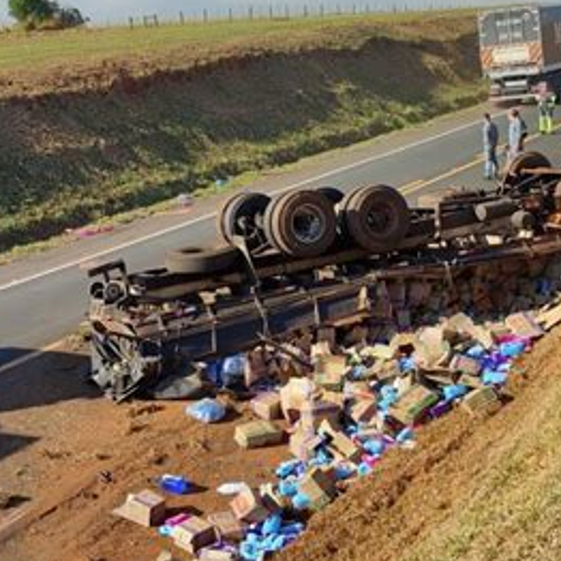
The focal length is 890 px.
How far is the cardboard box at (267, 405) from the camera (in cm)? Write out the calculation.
Edge pixels: (249, 406), (281, 406)
Physical size ≈ 33.4 cm
Apparent size = 281 - 249 = 32 px
Depth = focal length × physical size / apparent size = 890 × 33.4 / 32 = 928.9 cm
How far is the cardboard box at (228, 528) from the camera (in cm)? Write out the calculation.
Edge pixels: (210, 513), (241, 539)
Physical size ≈ 33.2 cm
Apparent size = √((241 - 210)² + (539 - 513)²) = 40 px
Depth = focal length × physical size / apparent size = 890 × 33.2 / 40 = 738.7 cm
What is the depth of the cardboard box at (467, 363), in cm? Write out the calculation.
Edge pixels: (450, 361), (481, 370)
Physical size ≈ 34.9 cm
Apparent size = √((481 - 450)² + (370 - 361)²) = 32 px
Depth = focal length × physical size / apparent size = 890 × 34.9 / 32 = 970.7 cm
